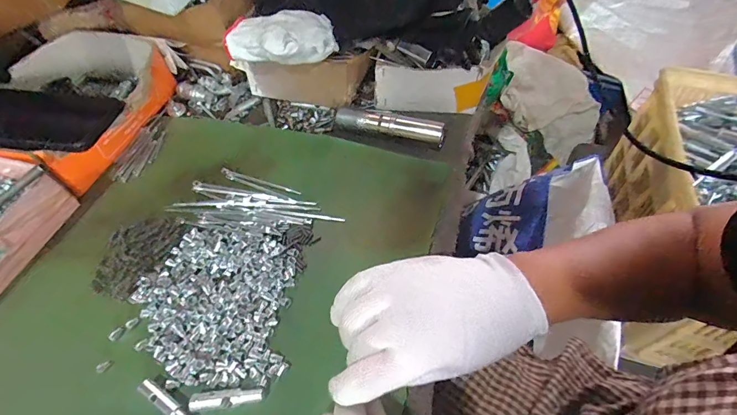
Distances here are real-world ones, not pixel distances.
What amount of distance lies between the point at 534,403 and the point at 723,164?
1.721ft

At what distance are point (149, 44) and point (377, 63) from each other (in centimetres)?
26.8

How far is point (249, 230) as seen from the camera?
1.210ft

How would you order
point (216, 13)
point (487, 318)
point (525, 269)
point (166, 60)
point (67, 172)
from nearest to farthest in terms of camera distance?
point (487, 318), point (525, 269), point (67, 172), point (216, 13), point (166, 60)

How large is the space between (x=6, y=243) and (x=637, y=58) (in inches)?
52.70

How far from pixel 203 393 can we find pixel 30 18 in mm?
460

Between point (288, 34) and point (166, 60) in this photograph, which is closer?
point (288, 34)

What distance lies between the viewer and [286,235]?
1.215 feet

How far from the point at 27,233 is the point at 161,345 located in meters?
0.166

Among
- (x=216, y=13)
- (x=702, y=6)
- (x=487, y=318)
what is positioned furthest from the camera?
(x=702, y=6)

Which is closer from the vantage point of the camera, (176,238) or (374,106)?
(176,238)

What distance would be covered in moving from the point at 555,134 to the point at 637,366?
566mm

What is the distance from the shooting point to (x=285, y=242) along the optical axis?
0.367m

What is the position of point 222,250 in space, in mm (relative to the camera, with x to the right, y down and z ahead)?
(-132, 39, 358)

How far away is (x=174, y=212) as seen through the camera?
39.0 centimetres

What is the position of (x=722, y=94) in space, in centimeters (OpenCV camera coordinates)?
(64.0, -20.5, 71.6)

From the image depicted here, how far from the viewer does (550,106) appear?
0.985m

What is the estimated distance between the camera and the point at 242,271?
0.345m

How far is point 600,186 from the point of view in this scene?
61.5 centimetres

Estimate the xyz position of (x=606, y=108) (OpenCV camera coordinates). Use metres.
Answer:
(0.601, -0.251, 0.998)

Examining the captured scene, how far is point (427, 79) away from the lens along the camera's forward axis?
1.442 feet

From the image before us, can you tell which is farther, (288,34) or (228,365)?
(288,34)

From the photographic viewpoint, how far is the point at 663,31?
1.063m
